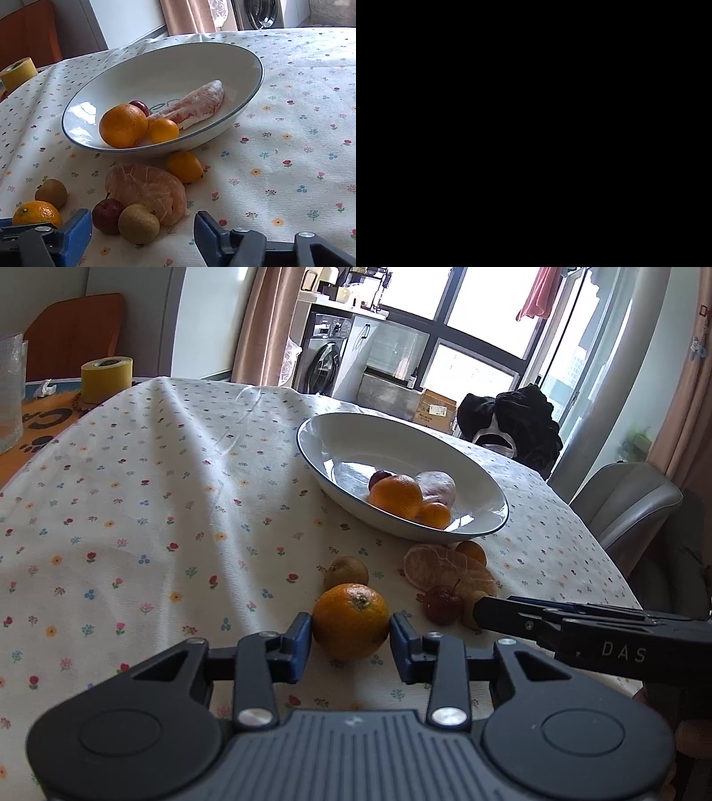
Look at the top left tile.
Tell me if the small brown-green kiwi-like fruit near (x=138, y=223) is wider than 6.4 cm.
no
